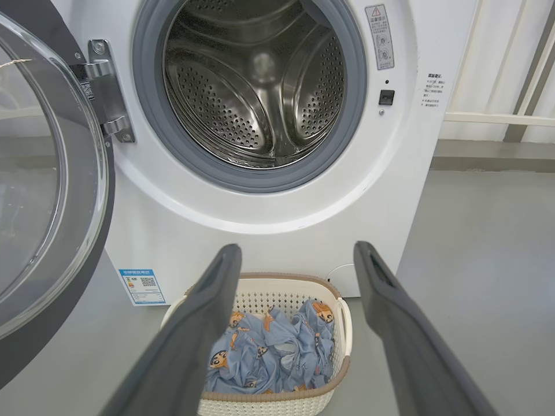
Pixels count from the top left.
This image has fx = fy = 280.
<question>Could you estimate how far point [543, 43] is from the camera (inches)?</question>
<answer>approx. 42.6 in</answer>
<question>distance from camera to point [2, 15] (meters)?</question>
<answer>approx. 0.229 m</answer>
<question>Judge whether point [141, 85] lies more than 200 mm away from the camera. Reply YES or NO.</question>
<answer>YES</answer>
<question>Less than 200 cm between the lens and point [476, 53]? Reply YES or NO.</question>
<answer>YES</answer>
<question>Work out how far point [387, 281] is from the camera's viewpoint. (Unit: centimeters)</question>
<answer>approx. 8.7 cm</answer>
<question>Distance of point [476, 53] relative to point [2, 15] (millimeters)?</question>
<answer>approx. 1493 mm</answer>
